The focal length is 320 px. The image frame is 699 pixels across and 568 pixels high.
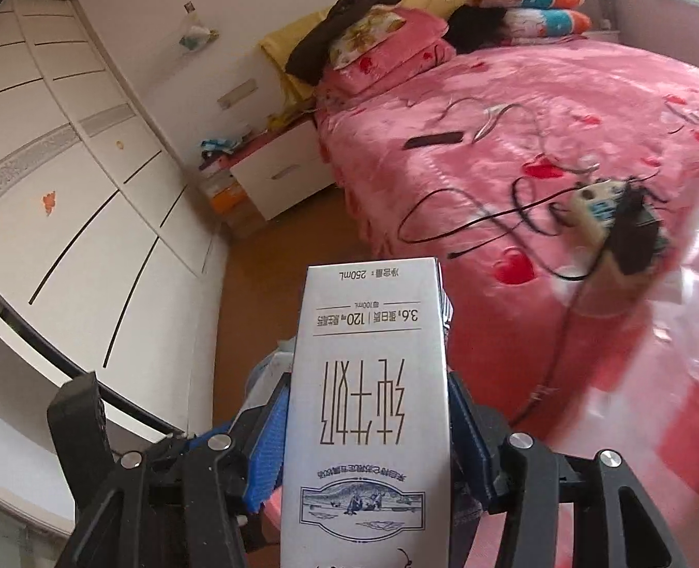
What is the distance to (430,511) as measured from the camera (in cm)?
7.0

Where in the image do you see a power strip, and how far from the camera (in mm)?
[599,205], 298 mm

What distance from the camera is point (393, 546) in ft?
0.21

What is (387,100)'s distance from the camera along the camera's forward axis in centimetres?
113.3

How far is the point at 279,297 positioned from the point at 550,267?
1185 millimetres

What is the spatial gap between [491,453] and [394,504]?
3.1 cm

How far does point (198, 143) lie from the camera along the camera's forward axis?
1.75m

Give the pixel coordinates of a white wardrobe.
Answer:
(61, 163)

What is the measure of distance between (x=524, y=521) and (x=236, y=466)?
7.0cm

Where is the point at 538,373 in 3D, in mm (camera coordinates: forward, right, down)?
(239, 167, 79)

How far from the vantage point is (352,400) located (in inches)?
3.84

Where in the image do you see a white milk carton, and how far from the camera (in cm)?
(366, 432), 9.0 cm

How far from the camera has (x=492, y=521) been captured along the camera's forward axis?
0.341ft

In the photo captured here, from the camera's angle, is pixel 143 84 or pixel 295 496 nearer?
pixel 295 496

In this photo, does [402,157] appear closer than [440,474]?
No

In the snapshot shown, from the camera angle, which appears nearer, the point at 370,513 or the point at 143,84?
the point at 370,513

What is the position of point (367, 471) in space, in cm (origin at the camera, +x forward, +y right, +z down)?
(8.2, 0.4, 5.4)

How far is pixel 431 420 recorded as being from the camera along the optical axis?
0.09 metres

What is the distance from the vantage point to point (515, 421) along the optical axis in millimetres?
240

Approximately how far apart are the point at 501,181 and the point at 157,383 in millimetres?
1122
